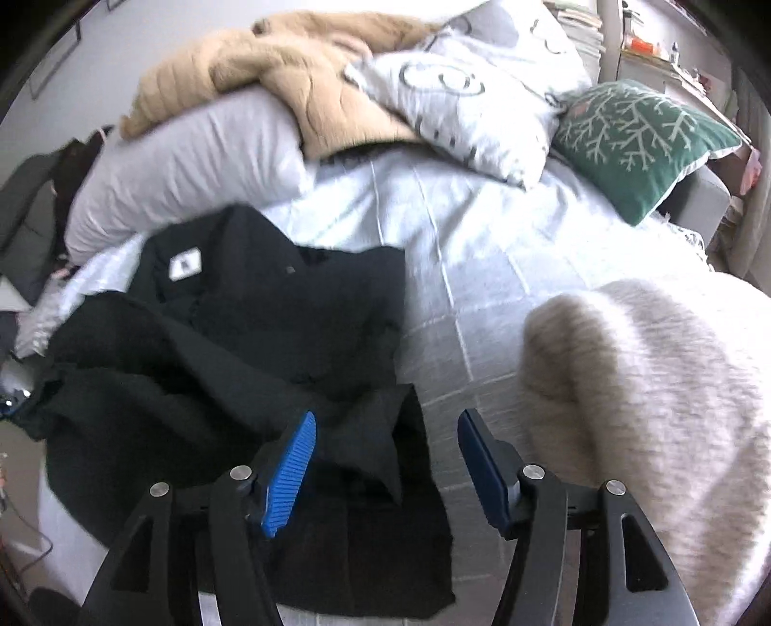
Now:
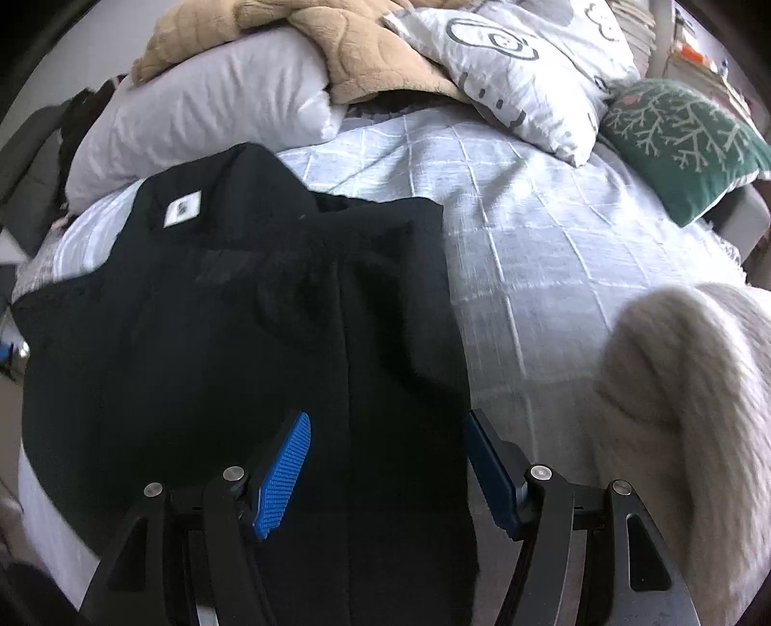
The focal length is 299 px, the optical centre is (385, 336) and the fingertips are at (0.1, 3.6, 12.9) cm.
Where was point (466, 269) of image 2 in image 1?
[424, 302]
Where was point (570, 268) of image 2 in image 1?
[510, 288]
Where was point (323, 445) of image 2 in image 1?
[321, 454]
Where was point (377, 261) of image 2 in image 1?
[355, 306]
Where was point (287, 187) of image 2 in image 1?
[275, 244]
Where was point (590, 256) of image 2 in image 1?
[531, 274]
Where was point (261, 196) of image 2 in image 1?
[253, 254]
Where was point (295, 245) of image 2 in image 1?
[286, 296]
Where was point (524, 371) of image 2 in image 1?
[471, 377]
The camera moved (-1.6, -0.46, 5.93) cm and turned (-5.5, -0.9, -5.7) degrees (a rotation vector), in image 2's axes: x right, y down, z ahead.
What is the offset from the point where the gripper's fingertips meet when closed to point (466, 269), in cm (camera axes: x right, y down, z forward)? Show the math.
In image 1: (424, 302)
Lens distortion: too large to triangulate
Depth ≈ 22.1 cm
Right of the camera ≈ 6.2 cm
Down from the camera ≈ -5.2 cm
Offset = (right, down, depth) - fingertips = (6.2, -5.2, 22.1) - (0.1, 3.6, 12.9) = (6.1, -8.8, 9.2) cm
If I closed now, would that point be between the fingertips? no
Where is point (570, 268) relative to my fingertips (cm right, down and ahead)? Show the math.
In image 1: (510, 288)
Lens distortion: too large to triangulate
Depth ≈ 20.1 cm
Right of the camera ≈ 14.7 cm
Down from the camera ≈ -5.4 cm
Offset = (right, down, depth) - fingertips = (14.7, -5.4, 20.1) - (0.1, 3.6, 12.9) = (14.6, -9.0, 7.2) cm
If I closed now, would that point be between the fingertips? no
